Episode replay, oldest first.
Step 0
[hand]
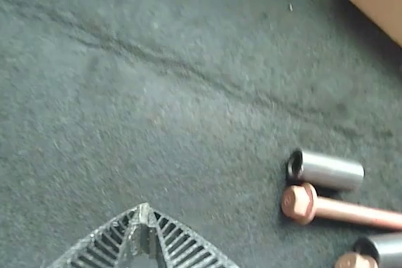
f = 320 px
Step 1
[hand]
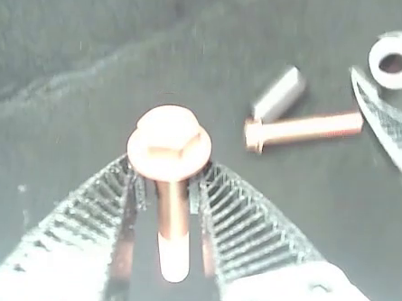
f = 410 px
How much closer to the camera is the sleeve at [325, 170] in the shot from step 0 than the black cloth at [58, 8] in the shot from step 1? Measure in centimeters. 9.3
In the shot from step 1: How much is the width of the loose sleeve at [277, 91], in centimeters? 1.9
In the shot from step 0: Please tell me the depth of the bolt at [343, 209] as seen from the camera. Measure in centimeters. 17.2
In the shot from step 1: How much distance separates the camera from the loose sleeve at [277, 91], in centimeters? 26.2
